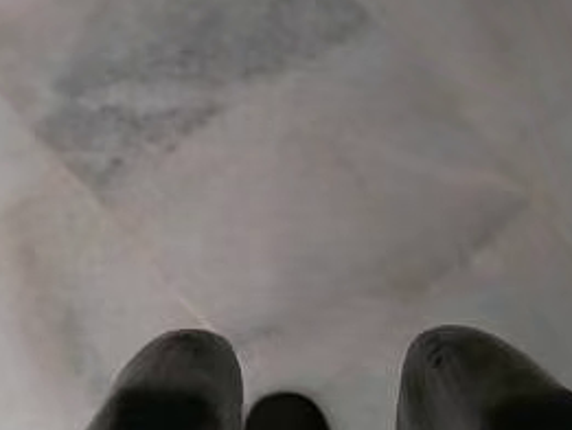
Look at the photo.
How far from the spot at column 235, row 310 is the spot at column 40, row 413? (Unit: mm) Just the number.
161

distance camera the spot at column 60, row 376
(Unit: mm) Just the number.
637

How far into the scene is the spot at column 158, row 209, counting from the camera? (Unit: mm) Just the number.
657

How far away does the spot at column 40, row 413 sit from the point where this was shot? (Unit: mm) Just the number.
633

